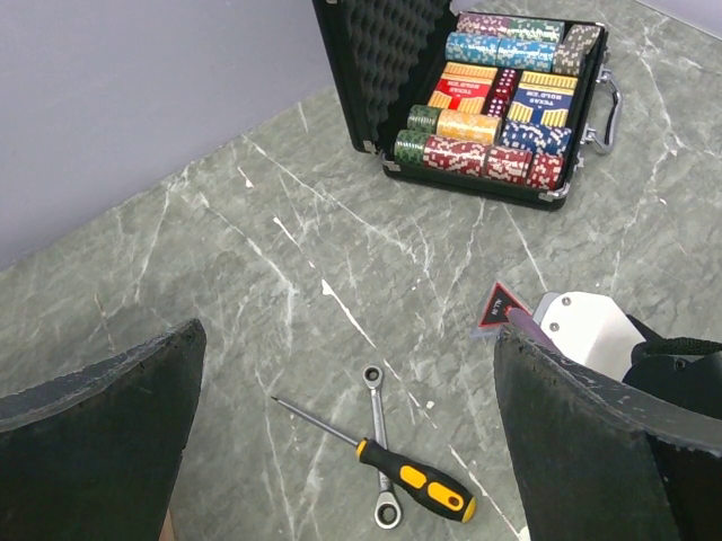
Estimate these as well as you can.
- Side offset from my fingertips to the screwdriver at [431, 487]?
Options: left 2.1 inches | right 2.1 inches
- right 2.1 inches
- In order to align with the wrench, should the arm translate left or right?
Options: left | right
- right
- I need the approach-axis distance from the fingertips to the wrench.
Options: 1.7 inches | 1.1 inches | 0.7 inches
- 0.7 inches
